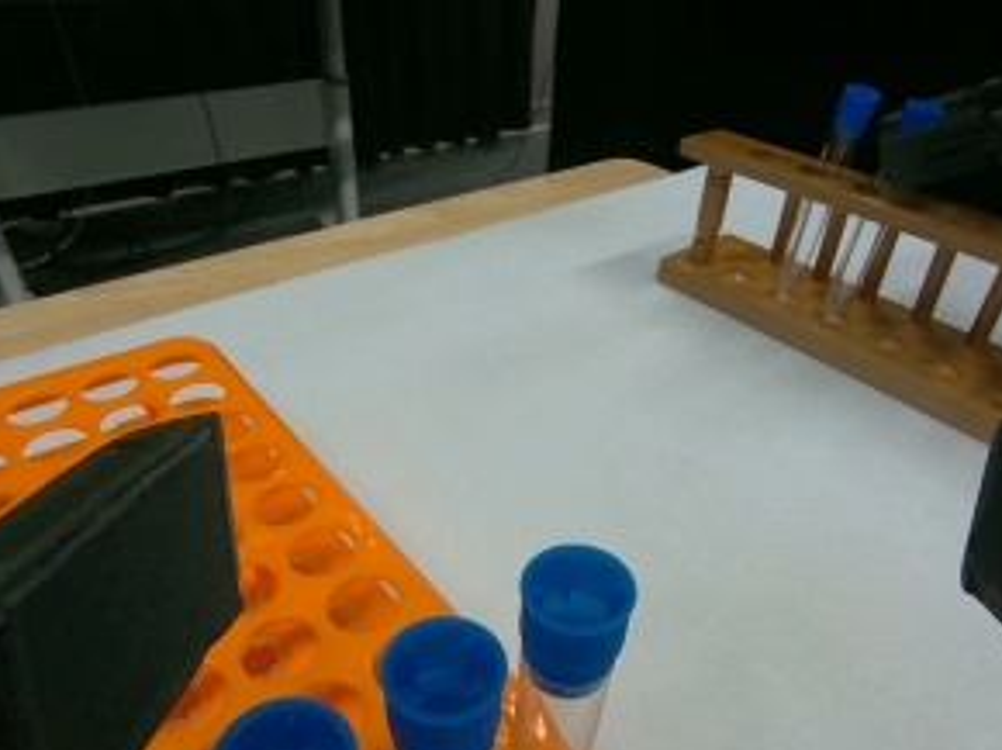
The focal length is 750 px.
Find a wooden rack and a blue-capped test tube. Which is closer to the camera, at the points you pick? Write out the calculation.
Wooden rack: pixel (979, 385), depth ≈ 35.3 cm
Blue-capped test tube: pixel (575, 585), depth ≈ 11.0 cm
Compare the depths: 11.0 < 35.3
Closer: blue-capped test tube
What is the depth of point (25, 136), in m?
1.418
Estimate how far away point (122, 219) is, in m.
1.947
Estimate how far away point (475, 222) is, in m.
0.561
